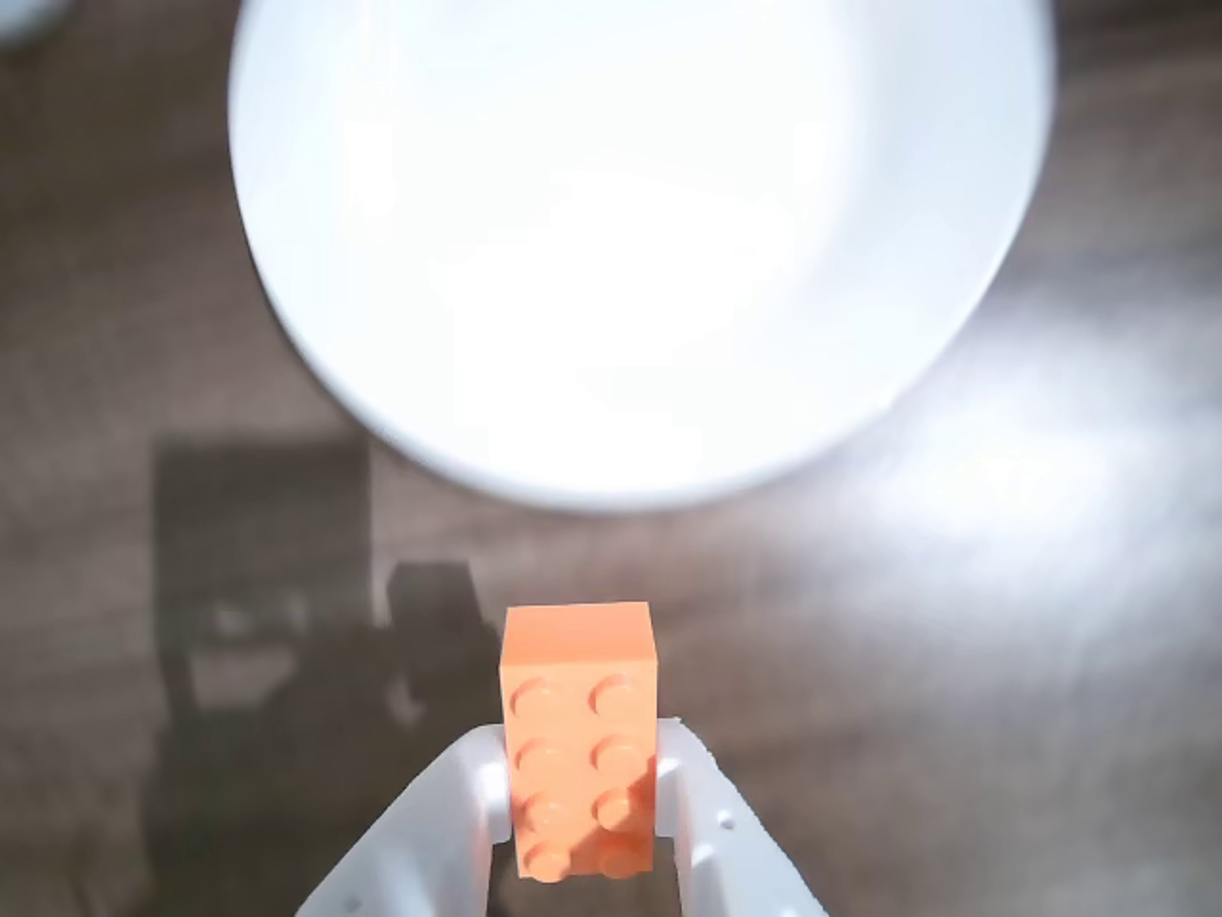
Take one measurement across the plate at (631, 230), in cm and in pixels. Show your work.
Physical span ≈ 18.0 cm
Edges: (252, 255), (1005, 255)
Span in the image = 1005 - 252 = 753 px
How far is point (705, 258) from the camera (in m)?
0.173
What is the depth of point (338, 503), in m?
0.193
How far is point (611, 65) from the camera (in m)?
0.182
